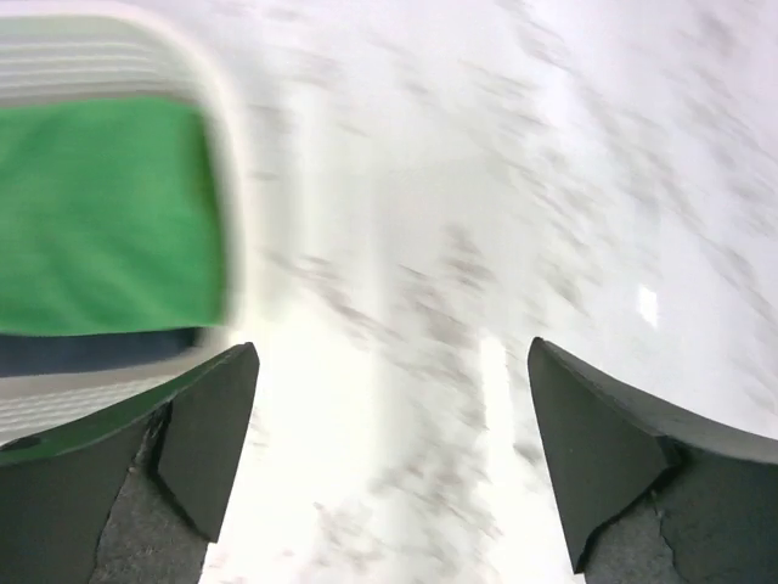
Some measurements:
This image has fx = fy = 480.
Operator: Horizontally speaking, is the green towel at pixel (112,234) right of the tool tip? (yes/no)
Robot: no
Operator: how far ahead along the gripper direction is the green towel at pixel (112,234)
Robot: approximately 14.4 centimeters
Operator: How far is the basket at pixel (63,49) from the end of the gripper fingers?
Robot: approximately 27.5 centimeters
